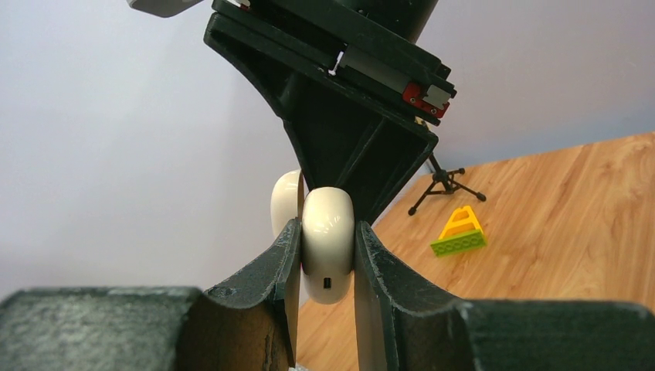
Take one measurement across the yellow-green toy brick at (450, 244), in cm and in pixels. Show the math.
True span ≈ 9.7 cm
Edge pixels: (432, 249), (484, 236)
Span in the image = √((484 - 432)² + (249 - 236)²) = 54 px
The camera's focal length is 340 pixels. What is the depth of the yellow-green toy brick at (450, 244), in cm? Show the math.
Distance from the camera = focal length × true span / span in the image = 340 × 9.7 / 54 = 61.1 cm
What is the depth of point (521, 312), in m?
0.034
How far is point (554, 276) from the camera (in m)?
0.456
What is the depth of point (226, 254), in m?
0.695
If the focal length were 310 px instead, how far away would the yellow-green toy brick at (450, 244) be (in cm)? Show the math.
Distance from the camera = focal length × true span / span in the image = 310 × 9.7 / 54 = 55.7 cm
